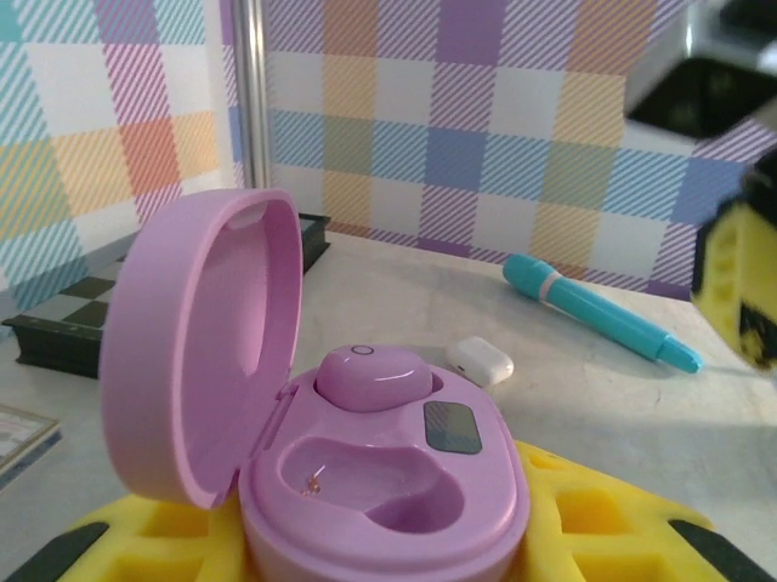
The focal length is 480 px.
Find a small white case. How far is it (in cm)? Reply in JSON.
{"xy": [483, 364], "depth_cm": 42.3}
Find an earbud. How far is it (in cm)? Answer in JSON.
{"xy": [362, 378], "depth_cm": 8.1}
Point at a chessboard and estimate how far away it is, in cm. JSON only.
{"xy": [61, 332], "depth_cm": 39.8}
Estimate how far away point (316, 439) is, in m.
0.071
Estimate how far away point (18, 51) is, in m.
0.451
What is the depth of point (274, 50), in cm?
74.2
